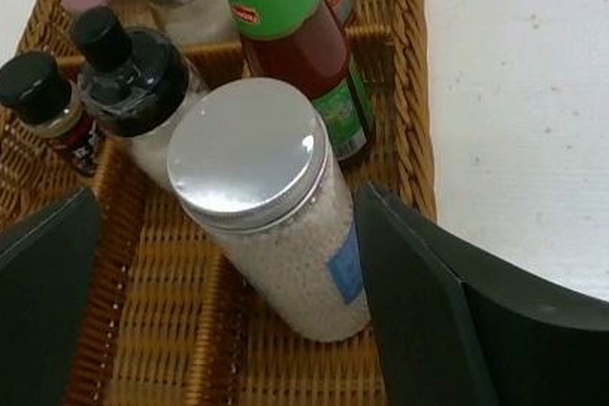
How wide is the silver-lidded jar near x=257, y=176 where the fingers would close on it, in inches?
2.0 inches
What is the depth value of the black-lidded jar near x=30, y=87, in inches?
13.0 inches
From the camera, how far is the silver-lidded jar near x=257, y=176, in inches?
7.9 inches
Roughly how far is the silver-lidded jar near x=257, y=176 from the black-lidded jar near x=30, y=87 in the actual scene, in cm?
18.4 centimeters
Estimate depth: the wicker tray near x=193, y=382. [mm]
264 millimeters
